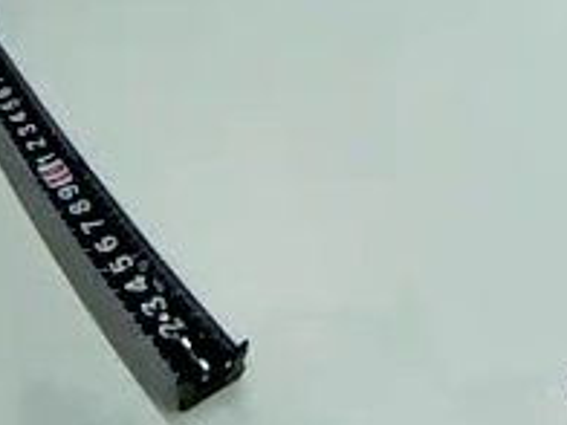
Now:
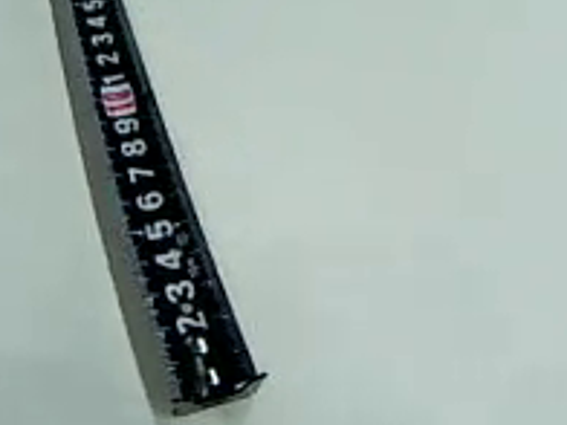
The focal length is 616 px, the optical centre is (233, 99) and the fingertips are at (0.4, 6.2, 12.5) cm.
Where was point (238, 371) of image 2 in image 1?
[223, 351]
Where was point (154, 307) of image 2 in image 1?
[136, 323]
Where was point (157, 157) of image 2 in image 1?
[102, 208]
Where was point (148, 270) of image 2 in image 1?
[122, 295]
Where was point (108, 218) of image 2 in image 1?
[74, 266]
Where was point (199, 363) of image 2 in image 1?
[190, 357]
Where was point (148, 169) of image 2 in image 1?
[98, 219]
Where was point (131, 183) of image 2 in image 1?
[86, 234]
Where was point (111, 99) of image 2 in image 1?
[49, 174]
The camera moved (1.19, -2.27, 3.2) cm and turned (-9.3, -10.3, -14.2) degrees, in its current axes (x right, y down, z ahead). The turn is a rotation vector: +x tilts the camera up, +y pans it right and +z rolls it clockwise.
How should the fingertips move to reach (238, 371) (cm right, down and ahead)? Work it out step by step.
Same point in image 1: (223, 351)
Lens distortion: large, but it mostly cancels out here
Corrected for the turn = (223, 351) rotated by (9.3, 10.3, 14.2) degrees = (284, 246)
Disparity in y = 246 − 371 = -125 px
Pixels from centre = 246 − 99 = 147 px
Depth = (focal length × move down − pixels from centre × move ahead) ÷ disparity = (616 × (-2.27) − 147 × 3.2) ÷ (-125) = (-1398.32 − 470.4) ÷ (-125) = -1868.72 ÷ (-125) = 14.9 cm
Right of the camera ≈ 0.1 cm
Down from the camera ≈ 7.1 cm
Offset = (right, down, depth) − fingertips = (0.1, 7.1, 14.9) − (0.4, 6.2, 12.5) = (-0.3, 0.9, 2.4) cm
Would closing now pinch that exact spot? no
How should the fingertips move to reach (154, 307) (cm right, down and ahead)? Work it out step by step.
Same point in image 1: (136, 323)
Lens distortion: large, but it mostly cancels out here
Corrected for the turn = (136, 323) rotated by (9.3, 10.3, 14.2) degrees = (211, 198)
Disparity in y = 198 − 307 = -109 px
Pixels from centre = 198 − 99 = 99 px
Depth = (focal length × move down − pixels from centre × move ahead) ÷ disparity = (616 × (-2.27) − 99 × 3.2) ÷ (-109) = (-1398.32 − 316.8) ÷ (-109) = -1715.12 ÷ (-109) = 15.7 cm
Right of the camera ≈ -2.1 cm
Down from the camera ≈ 5.6 cm
Offset = (right, down, depth) − fingertips = (-2.1, 5.6, 15.7) − (0.4, 6.2, 12.5) = (-2.5, -0.6, 3.2) cm
Would closing now pinch that exact spot? no
